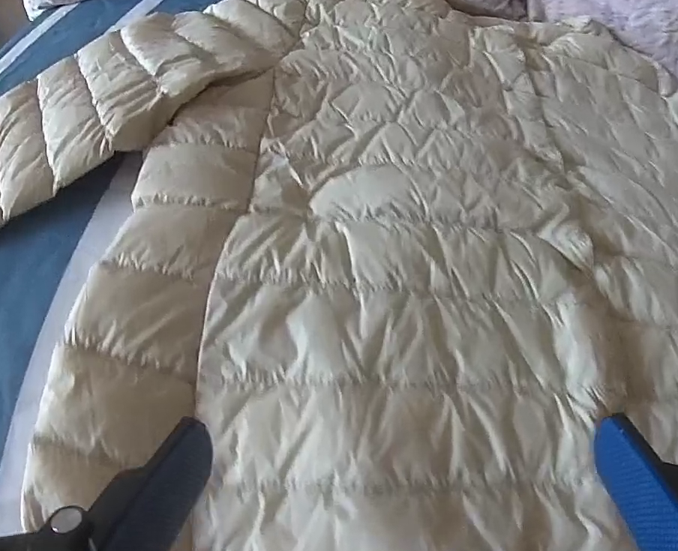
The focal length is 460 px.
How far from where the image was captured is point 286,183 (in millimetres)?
260

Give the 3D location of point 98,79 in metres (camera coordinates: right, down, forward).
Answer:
(-0.188, -0.148, 0.294)

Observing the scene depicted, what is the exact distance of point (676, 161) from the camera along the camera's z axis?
346 mm

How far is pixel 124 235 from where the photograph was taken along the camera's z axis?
0.229m

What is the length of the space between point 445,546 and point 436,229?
0.527 ft

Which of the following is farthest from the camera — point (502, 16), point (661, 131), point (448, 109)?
point (502, 16)

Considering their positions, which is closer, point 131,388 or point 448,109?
point 131,388

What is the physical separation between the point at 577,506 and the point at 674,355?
0.128 m

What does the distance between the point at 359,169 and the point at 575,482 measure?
20.6 centimetres

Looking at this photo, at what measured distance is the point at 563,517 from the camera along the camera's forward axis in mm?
163

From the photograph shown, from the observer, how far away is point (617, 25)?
1.337ft

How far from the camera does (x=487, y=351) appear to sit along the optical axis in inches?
8.20

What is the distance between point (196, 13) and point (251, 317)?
1.025 ft

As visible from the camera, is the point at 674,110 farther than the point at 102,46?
Yes

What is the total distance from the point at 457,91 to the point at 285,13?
17.2 centimetres

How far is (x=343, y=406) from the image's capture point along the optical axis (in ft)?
0.621

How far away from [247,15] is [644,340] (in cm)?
40.1

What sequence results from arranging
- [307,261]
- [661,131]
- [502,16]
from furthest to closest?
[502,16] > [661,131] > [307,261]

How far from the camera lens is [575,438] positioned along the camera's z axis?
0.185 m

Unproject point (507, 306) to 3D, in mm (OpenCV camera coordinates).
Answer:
(86, 16, 224)

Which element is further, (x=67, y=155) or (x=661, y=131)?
(x=661, y=131)

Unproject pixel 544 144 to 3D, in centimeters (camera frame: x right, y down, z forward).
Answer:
(15.3, -10.2, 31.4)

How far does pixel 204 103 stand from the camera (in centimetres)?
28.9
